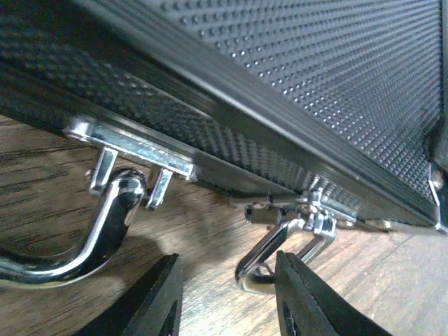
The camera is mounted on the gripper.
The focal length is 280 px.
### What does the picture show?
A close-up of a black textured case with shiny metal fittings above a brown wood-grain surface, with dark gripper fingers at the bottom edge.

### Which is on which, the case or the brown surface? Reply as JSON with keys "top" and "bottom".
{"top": "case", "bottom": "brown surface"}

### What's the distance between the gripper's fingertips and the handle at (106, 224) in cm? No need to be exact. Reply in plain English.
Approximately 5 centimeters.

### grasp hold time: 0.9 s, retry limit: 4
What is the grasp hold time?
0.9 s

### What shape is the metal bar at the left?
It is a rounded bar bent in a curve.

